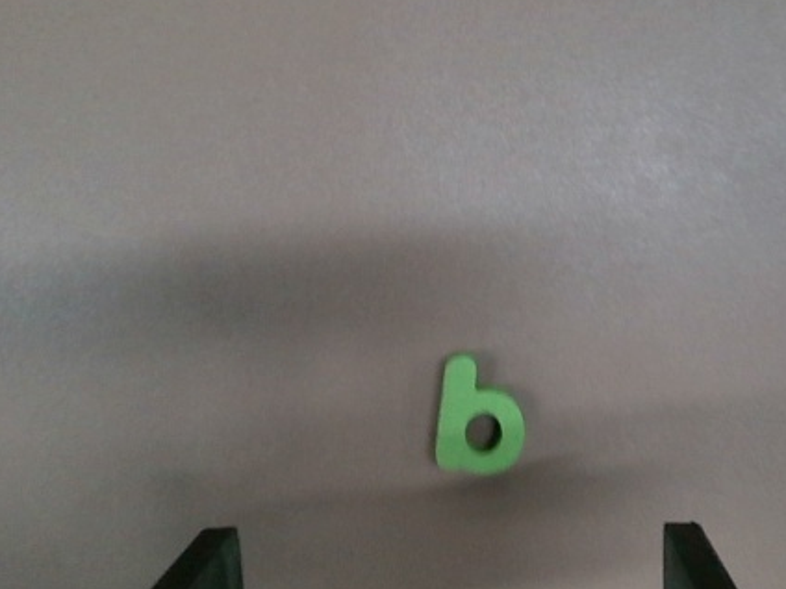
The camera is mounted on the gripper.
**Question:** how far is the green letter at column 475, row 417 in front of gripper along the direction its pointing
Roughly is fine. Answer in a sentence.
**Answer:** Moving straight along its axis, the tool tip reaches the level of the green letter at column 475, row 417 after 2 inches.

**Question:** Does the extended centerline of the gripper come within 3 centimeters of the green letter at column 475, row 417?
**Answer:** yes

